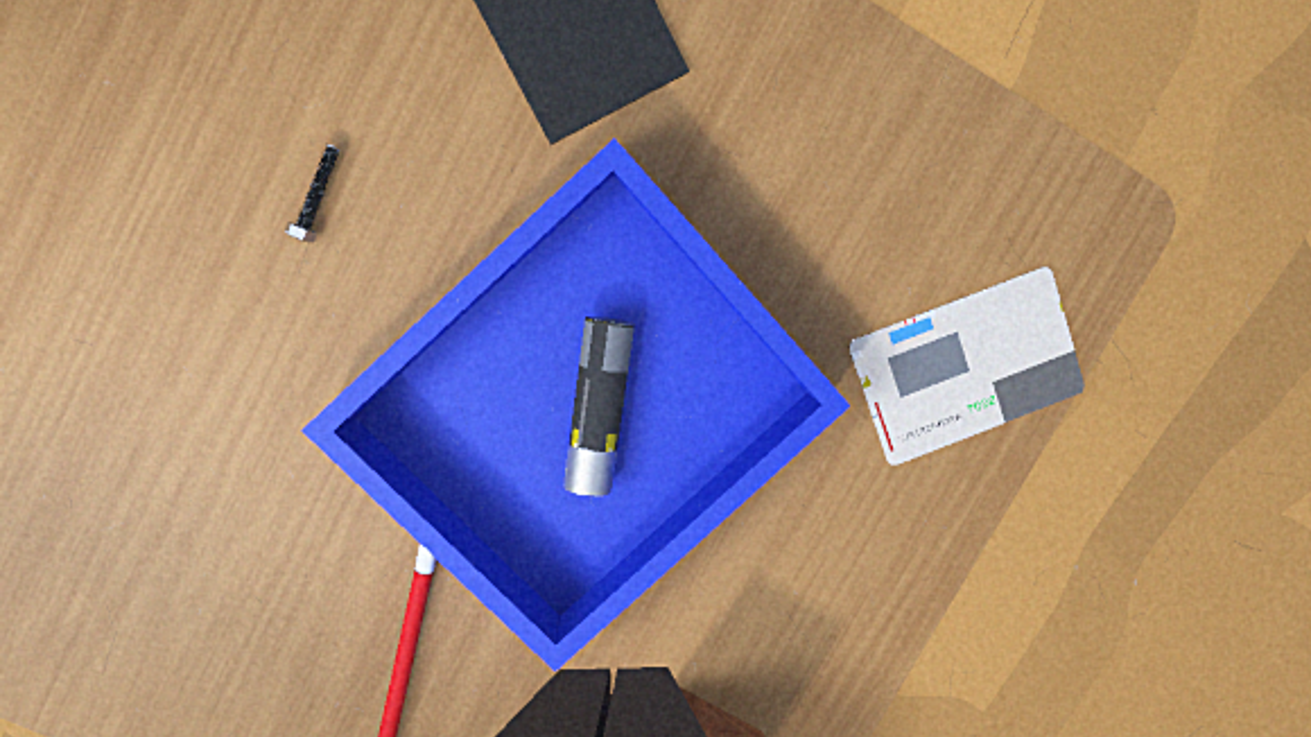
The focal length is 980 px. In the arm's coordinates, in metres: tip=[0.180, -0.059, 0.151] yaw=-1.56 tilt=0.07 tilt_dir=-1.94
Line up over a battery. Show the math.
Battery: pixel (597, 405)
Spot straight below the gripper: (617, 412)
Offset right in the image ~ -0.007 m
Offset up in the image ~ 0.003 m
Image right, in the arm's axes = (cos(yaw), sin(yaw)) = (cos(-1.56), sin(-1.56)) = (0.011, -1.000)
Image up, in the arm's axes = (-sin(yaw), cos(yaw)) = (1.000, 0.011)
Move = offset right * image right + offset up * image up = -0.007 * (0.011, -1.000) + 0.003 * (1.000, 0.011) = (0.003, 0.007) m
Target = tip + move = (0.180, -0.059) + (0.003, 0.007) = (0.183, -0.052) m
Length of the move = sqrt(0.003**2 + 0.007**2) = 0.008 m
Lined up to begin with (within 0.02 m)? 0.008 < 0.02, so yes
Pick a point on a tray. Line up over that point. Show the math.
Tray: pixel (514, 408)
Spot straight below the gripper: (617, 412)
Offset right in the image ~ -0.039 m
Offset up in the image ~ 0.000 m
Image right, in the arm's axes = (cos(yaw), sin(yaw)) = (cos(-1.56), sin(-1.56)) = (0.011, -1.000)
Image up, in the arm's axes = (-sin(yaw), cos(yaw)) = (1.000, 0.011)
Move = offset right * image right + offset up * image up = -0.039 * (0.011, -1.000) + 0.000 * (1.000, 0.011) = (0.000, 0.039) m
Target = tip + move = (0.180, -0.059) + (0.000, 0.039) = (0.180, -0.020) m
Length of the move = sqrt(0.000**2 + 0.039**2) = 0.039 m
Lined up to begin with (within 0.02 m)? 0.039 >= 0.02, so no
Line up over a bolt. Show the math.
Bolt: pixel (313, 197)
Spot straight below the gripper: (617, 412)
Offset right in the image ~ -0.105 m
Offset up in the image ~ 0.078 m
Image right, in the arm's axes = (cos(yaw), sin(yaw)) = (cos(-1.56), sin(-1.56)) = (0.011, -1.000)
Image up, in the arm's axes = (-sin(yaw), cos(yaw)) = (1.000, 0.011)
Move = offset right * image right + offset up * image up = -0.105 * (0.011, -1.000) + 0.078 * (1.000, 0.011) = (0.077, 0.106) m
Target = tip + move = (0.180, -0.059) + (0.077, 0.106) = (0.257, 0.047) m
Length of the move = sqrt(0.077**2 + 0.106**2) = 0.131 m
Lined up to begin with (within 0.02 m)? 0.131 >= 0.02, so no
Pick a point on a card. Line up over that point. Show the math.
Card: pixel (968, 365)
Spot straight below the gripper: (617, 412)
Offset right in the image ~ 0.139 m
Offset up in the image ~ 0.012 m
Image right, in the arm's axes = (cos(yaw), sin(yaw)) = (cos(-1.56), sin(-1.56)) = (0.011, -1.000)
Image up, in the arm's axes = (-sin(yaw), cos(yaw)) = (1.000, 0.011)
Move = offset right * image right + offset up * image up = 0.139 * (0.011, -1.000) + 0.012 * (1.000, 0.011) = (0.014, -0.139) m
Target = tip + move = (0.180, -0.059) + (0.014, -0.139) = (0.194, -0.198) m
Length of the move = sqrt(0.014**2 + (-0.139)**2) = 0.140 m
Lined up to begin with (within 0.02 m)? 0.140 >= 0.02, so no
